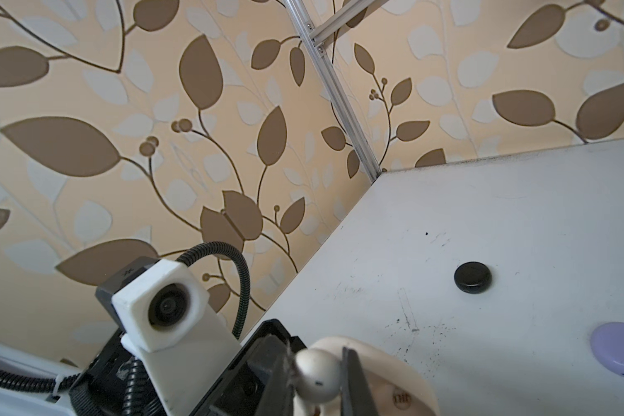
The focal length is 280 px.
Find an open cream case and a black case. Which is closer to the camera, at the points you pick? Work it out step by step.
Open cream case: pixel (397, 382), depth ≈ 10.2 cm
Black case: pixel (472, 276), depth ≈ 40.6 cm
Depths: 10.2 < 40.6
Closer to the camera: open cream case
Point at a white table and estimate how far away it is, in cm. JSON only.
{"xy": [531, 209], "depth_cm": 46.6}
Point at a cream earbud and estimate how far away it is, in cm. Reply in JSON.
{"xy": [317, 380], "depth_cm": 8.3}
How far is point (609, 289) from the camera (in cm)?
31.9
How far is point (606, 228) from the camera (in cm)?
37.5
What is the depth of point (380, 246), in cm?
59.8
